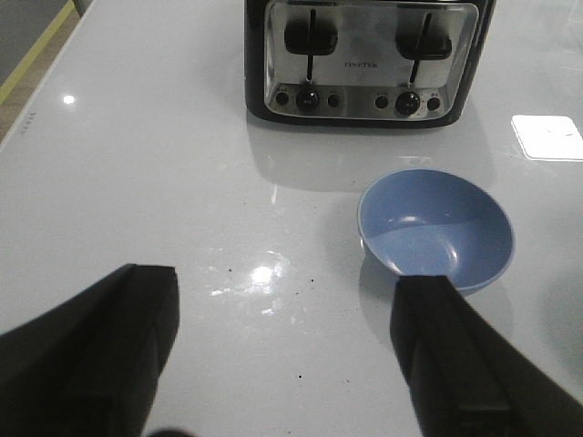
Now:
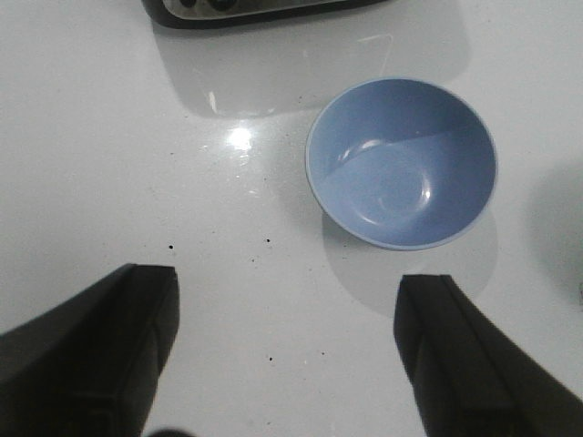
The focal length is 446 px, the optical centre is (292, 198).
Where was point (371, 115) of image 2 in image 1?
[411, 197]
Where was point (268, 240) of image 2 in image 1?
[312, 280]
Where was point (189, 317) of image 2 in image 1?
[234, 329]
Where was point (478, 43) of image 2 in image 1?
[501, 169]
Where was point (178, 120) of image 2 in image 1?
[254, 183]
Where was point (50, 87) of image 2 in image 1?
[162, 146]
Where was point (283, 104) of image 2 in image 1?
[339, 185]
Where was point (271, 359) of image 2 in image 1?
[300, 377]
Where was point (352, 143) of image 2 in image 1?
[393, 218]
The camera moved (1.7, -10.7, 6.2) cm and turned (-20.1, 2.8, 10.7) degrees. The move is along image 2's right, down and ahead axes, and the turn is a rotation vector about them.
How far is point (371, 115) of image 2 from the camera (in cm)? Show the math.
Match in image 1: (411, 197)
Lens distortion: small
Without the rotation = (411, 197) rotated by (20.1, -2.8, -10.7) degrees = (378, 13)
Disparity in y = 13 − 115 = -102 px
Pixels from centre = 13 − 198 = -185 px
Depth = (focal length × move down − pixels from centre × move ahead) ÷ disparity = (446 × (-10.7) − (-185) × 6.2) ÷ (-102) = (-4772.2 − (-1147)) ÷ (-102) = -3625.2 ÷ (-102) = 35.5 cm
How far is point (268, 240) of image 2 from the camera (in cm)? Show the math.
Match in image 1: (312, 280)
Lens distortion: small
Without the rotation = (312, 280) rotated by (20.1, -2.8, -10.7) degrees = (290, 120)
Disparity in y = 120 − 240 = -120 px
Pixels from centre = 120 − 198 = -78 px
Depth = (focal length × move down − pixels from centre × move ahead) ÷ disparity = (446 × (-10.7) − (-78) × 6.2) ÷ (-120) = (-4772.2 − (-483.6)) ÷ (-120) = -4288.6 ÷ (-120) = 35.7 cm
